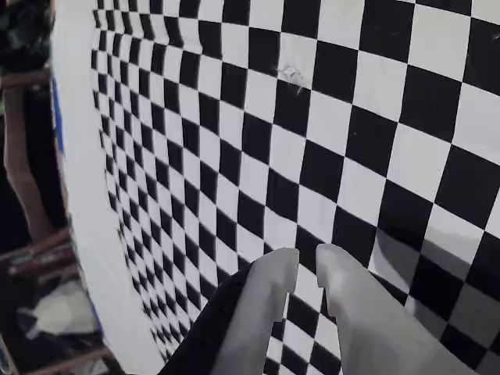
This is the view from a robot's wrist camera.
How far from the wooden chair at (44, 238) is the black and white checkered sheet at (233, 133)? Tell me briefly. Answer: Best guess: 71.5 cm.
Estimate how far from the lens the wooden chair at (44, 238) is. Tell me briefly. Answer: Close to 74.0 cm.
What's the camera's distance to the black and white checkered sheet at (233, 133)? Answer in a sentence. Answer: The camera is 20.7 cm from the black and white checkered sheet at (233, 133).
